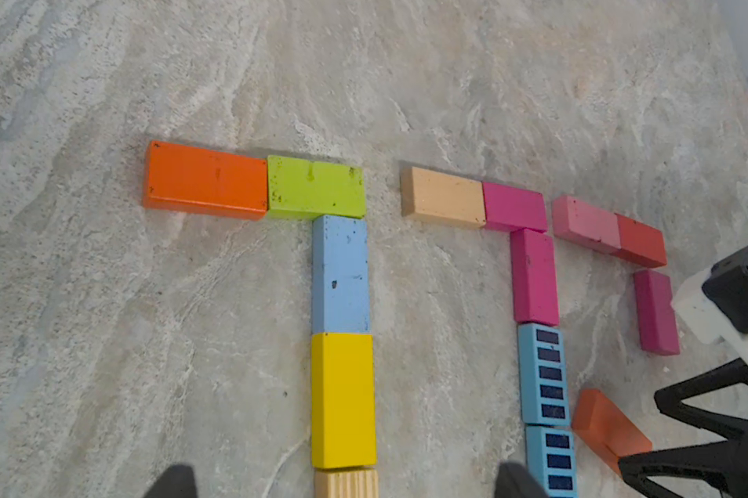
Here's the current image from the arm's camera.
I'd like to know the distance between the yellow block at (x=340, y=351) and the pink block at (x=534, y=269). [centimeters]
Roughly 16.3cm.
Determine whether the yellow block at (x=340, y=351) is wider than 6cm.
Nope.
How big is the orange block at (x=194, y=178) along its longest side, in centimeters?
Roughly 6.1cm.
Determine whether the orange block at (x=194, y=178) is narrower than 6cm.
Yep.
